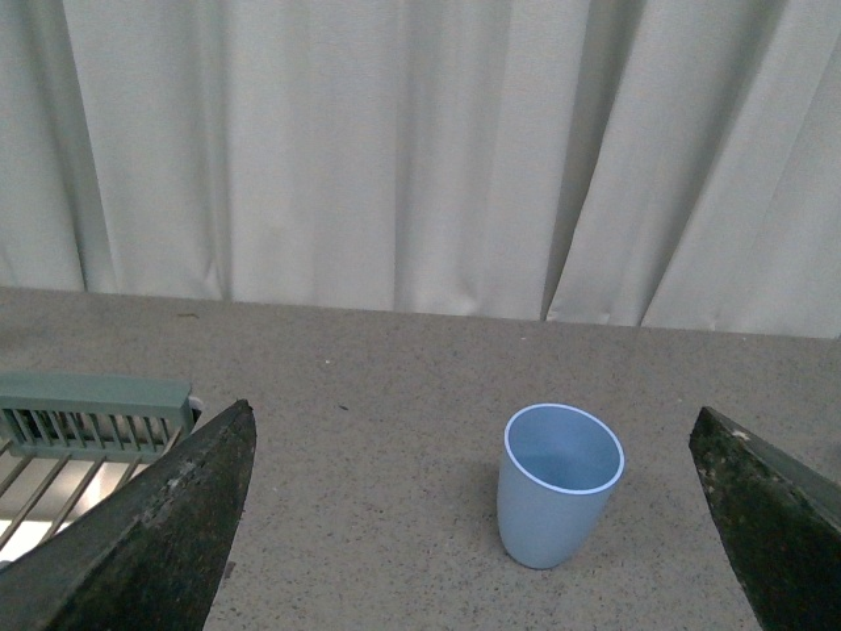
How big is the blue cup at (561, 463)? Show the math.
Physical span ≈ 11.5 cm
Edges: (549, 567), (569, 407)
Apparent span = √((569 - 549)² + (567 - 407)²) = 161 px
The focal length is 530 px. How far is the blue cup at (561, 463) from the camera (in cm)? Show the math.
Distance = focal length · physical span / apparent span = 530 · 11.5 / 161 = 37.9 cm
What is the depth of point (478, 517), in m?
0.417
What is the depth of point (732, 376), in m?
0.602
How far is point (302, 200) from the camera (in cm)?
59.8
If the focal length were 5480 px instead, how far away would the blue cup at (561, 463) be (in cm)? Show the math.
Distance = focal length · physical span / apparent span = 5480 · 11.5 / 161 = 391.4 cm
